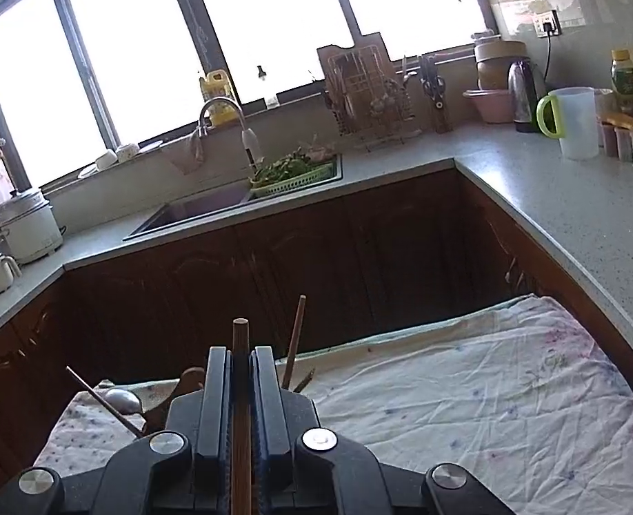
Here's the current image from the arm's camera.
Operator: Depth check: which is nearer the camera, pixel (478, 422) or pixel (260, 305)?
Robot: pixel (478, 422)
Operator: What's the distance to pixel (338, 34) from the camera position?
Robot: 172.0 centimeters
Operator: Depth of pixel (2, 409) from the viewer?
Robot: 97.3 centimeters
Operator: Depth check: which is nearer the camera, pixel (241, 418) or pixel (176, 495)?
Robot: pixel (176, 495)
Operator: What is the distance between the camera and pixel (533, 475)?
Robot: 33.0 centimeters
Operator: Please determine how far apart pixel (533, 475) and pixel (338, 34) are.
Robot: 183.2 centimeters
